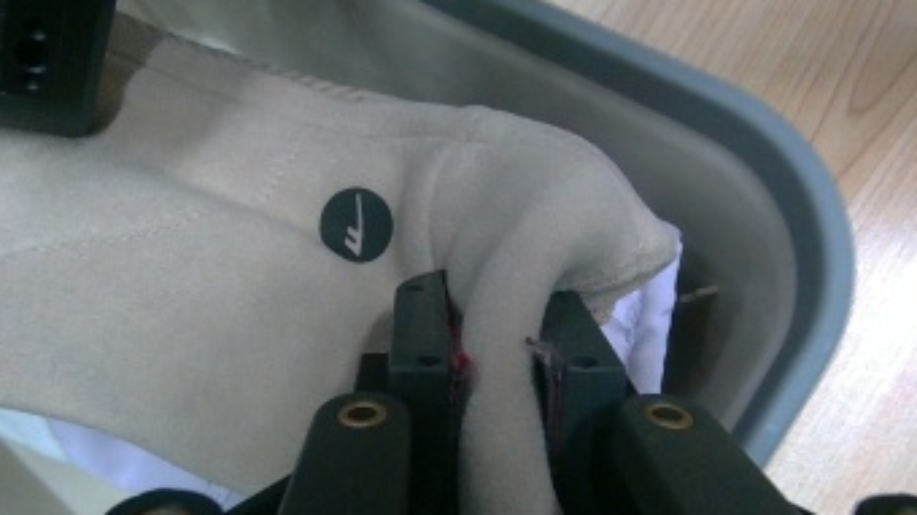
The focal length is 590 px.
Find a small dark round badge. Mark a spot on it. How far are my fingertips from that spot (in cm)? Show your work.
Where the fingertips would meet: pixel (476, 344), depth ≈ 11.4 cm
Small dark round badge: pixel (357, 225), depth ≈ 11.2 cm
Ahead = object depth - fingertip depth = 11.2 - 11.4 = -0.2 cm
Right of the fingertips ≈ -2.3 cm
Down from the fingertips ≈ -2.3 cm
Straight-line distance = √(ahead² + right² + down²) = √((-0.2)² + (-2.3)² + (-2.3)²) = 3.3 cm
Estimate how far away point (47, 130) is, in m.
0.101
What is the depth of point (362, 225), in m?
0.113
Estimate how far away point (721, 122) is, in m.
0.112
